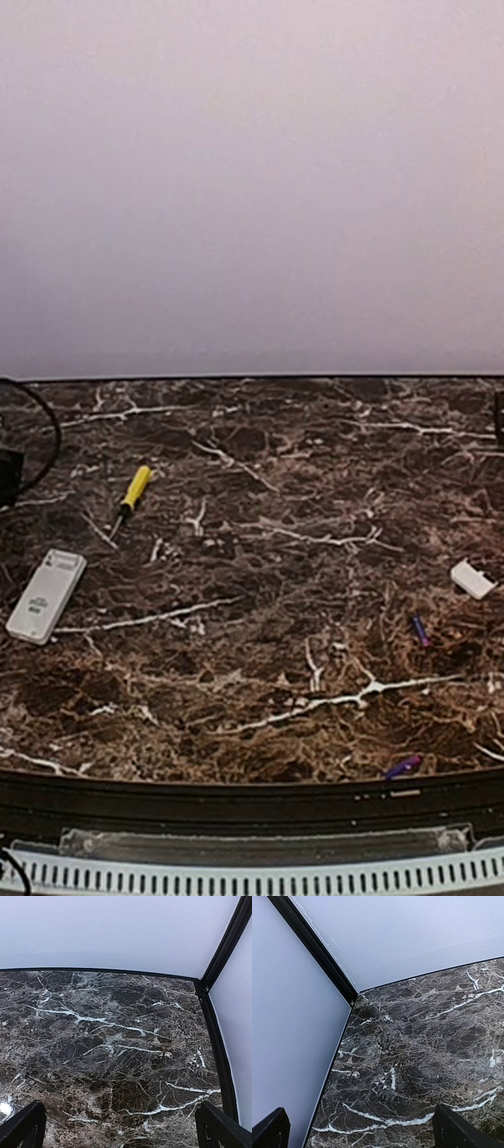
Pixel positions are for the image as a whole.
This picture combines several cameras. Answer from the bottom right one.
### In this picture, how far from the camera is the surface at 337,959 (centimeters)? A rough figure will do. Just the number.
45

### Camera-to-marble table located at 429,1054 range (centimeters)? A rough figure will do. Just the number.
27

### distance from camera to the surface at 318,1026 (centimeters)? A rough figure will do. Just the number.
40

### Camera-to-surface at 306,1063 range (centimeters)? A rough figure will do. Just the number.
34

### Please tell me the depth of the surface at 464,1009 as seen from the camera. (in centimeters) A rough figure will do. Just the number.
29

